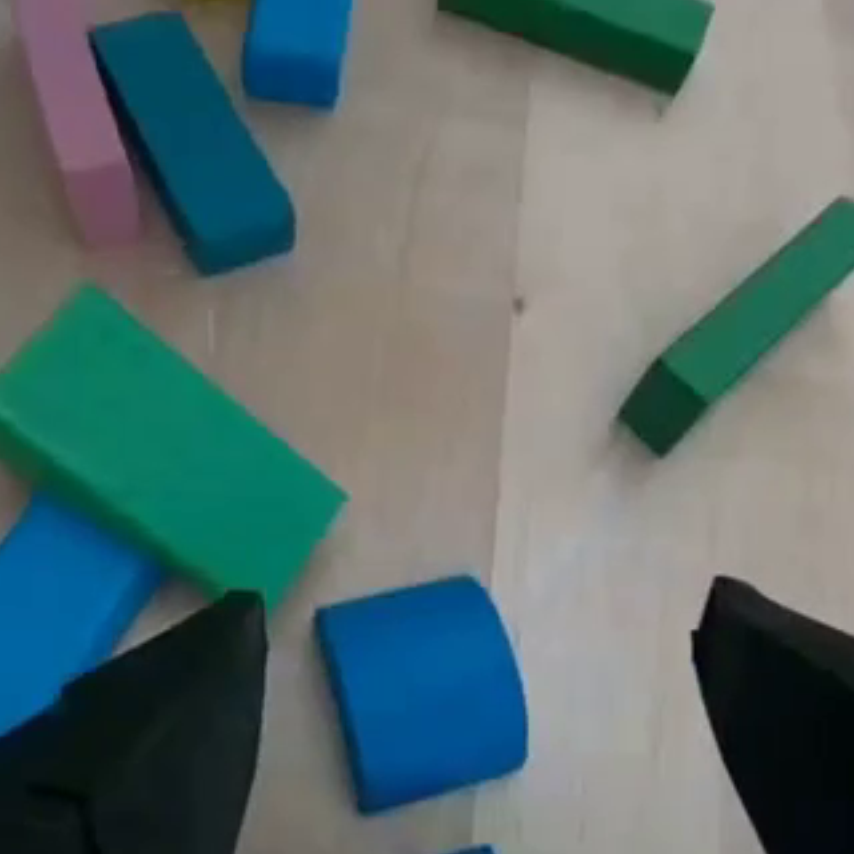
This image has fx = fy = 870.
If a cloth is pulled across the picture starting from the right edge, which gets covered first: the flat green block at (158, 444) or the slim green bar at (756, 321)? Return JSON. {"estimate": "the slim green bar"}
If a cursor moved straight across the picture from left to right, would it pass the flat green block at (158, 444) before the longer blue bar at (17, 633)? Return JSON. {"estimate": "no"}
In the camera view, does sliding the pink bar at (78, 110) toward the slim green bar at (756, 321) mean moving it right or left? Return JSON. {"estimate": "right"}
Seen from in front of a backlit sign showing this photo, does the teal bar at (188, 142) appear to the left or right of the longer blue bar at (17, 633)? Return JSON. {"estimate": "right"}
If this image were projected onto a see-through screen, is the teal bar at (188, 142) on the right or left for viewers behind the screen? Return JSON. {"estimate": "right"}
